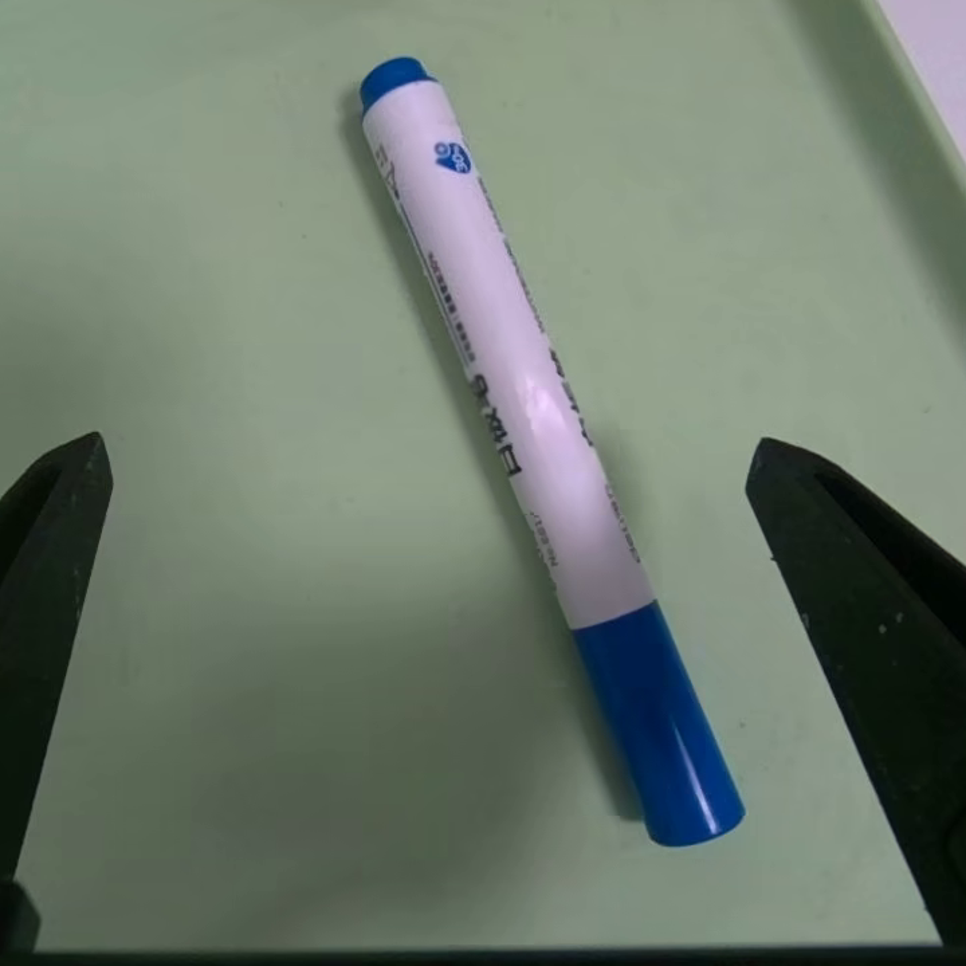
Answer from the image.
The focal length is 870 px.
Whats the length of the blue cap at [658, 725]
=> Roughly 38 millimeters.
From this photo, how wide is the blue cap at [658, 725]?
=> Roughly 15 millimeters.
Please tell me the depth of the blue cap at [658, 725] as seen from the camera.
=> Roughly 142 millimeters.
